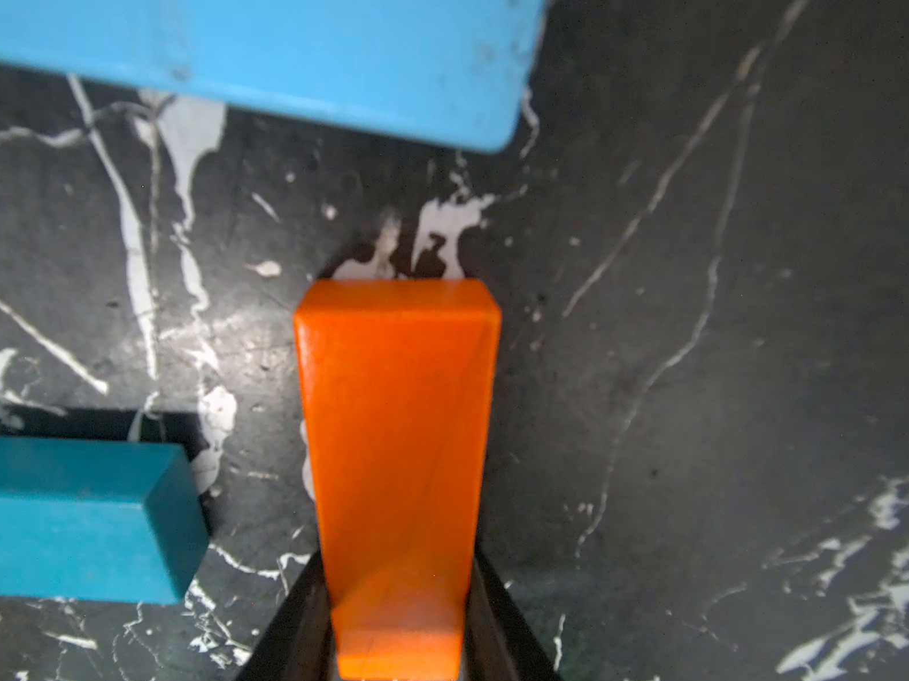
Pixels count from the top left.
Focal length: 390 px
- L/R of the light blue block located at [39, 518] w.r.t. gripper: left
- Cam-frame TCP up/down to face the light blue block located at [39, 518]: up
